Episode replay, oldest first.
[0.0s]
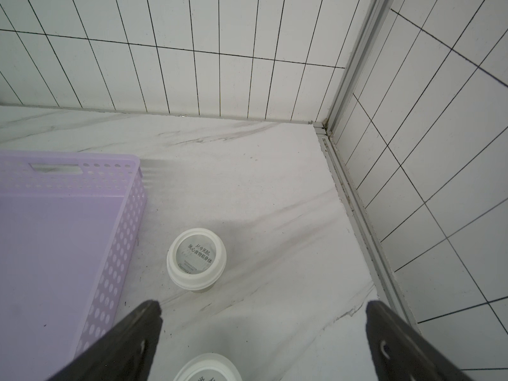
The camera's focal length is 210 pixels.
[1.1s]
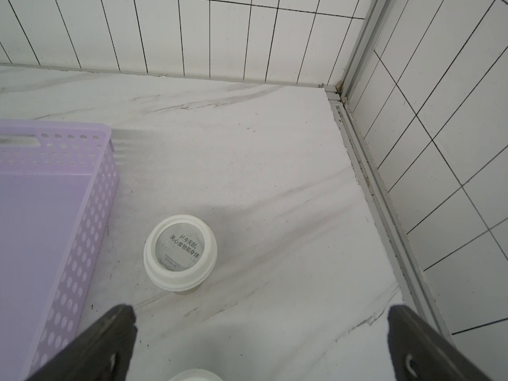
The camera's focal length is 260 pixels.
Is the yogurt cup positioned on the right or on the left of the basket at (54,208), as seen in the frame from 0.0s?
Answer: Right
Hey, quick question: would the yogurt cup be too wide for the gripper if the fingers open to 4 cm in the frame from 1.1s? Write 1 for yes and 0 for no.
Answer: 1
